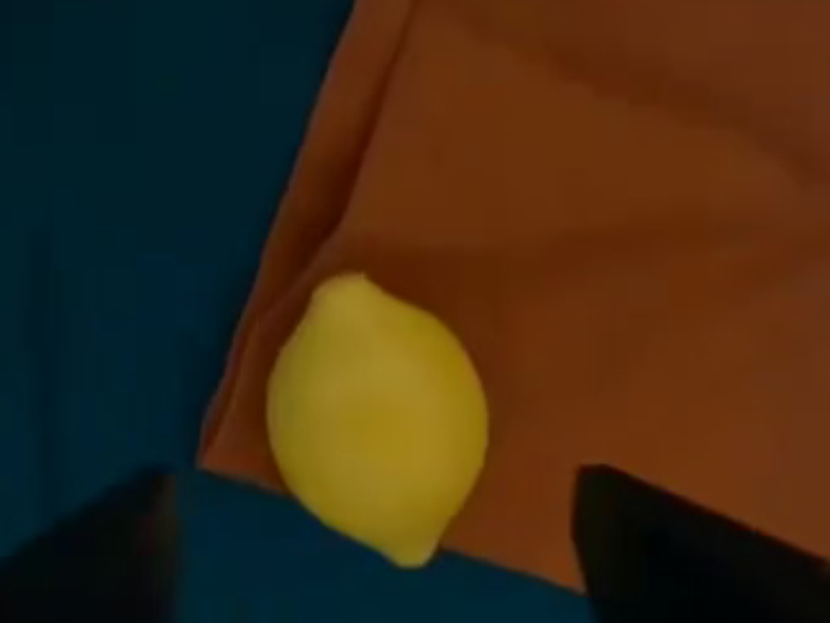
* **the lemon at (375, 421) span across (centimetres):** 5
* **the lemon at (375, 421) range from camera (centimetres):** 17
